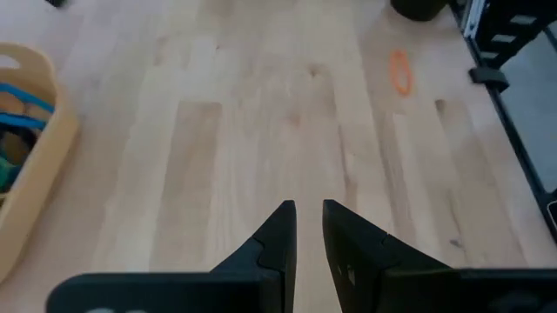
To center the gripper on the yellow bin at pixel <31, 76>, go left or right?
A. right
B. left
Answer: B
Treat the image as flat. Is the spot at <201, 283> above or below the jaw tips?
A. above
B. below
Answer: B
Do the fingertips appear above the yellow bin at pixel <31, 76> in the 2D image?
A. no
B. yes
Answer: A
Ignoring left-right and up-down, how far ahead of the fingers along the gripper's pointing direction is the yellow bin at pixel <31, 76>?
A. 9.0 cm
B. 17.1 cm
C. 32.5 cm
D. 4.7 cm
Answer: B
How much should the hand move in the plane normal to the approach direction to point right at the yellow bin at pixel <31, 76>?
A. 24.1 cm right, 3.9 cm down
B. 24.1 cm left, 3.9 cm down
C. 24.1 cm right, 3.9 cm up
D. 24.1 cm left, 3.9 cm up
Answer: D
